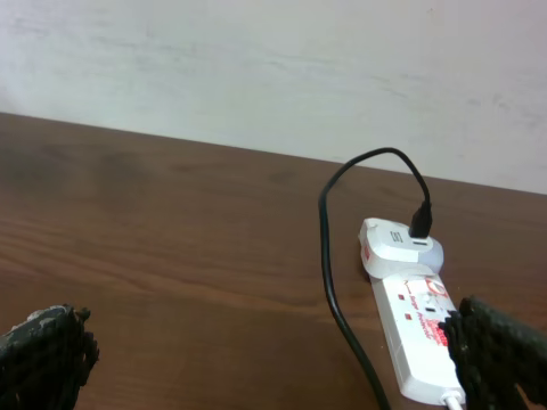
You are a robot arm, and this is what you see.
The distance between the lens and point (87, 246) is 0.36m.
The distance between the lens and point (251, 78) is 0.56m.
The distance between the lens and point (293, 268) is 0.38m.
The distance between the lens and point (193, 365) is 0.27m.
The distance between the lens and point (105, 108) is 0.59m.
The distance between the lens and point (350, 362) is 0.29m.
